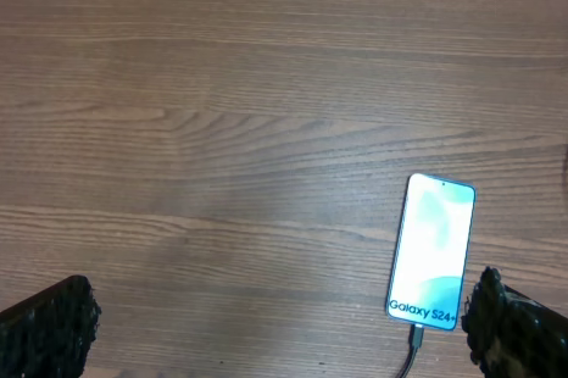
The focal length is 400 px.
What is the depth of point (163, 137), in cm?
45.8
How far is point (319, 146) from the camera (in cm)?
45.8
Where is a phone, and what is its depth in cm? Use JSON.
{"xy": [429, 260], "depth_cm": 42.9}
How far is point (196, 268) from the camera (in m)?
0.432
